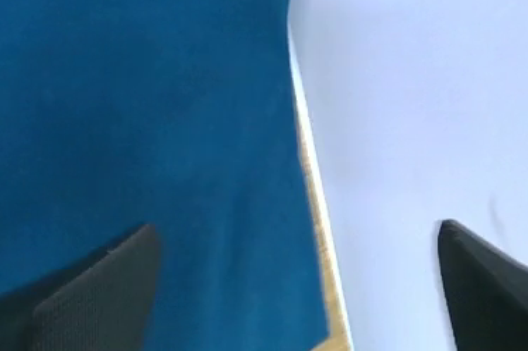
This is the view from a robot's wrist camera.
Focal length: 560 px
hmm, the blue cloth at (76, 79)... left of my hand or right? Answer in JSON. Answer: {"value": "left"}
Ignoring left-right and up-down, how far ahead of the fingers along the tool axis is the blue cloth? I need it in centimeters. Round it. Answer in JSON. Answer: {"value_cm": 7}
